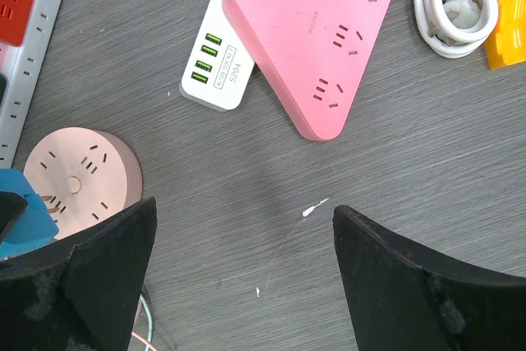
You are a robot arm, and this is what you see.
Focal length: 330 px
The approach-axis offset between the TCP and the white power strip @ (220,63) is 14.8 centimetres.
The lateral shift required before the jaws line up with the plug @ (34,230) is 15.3 centimetres to the left.
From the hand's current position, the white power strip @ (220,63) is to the left.
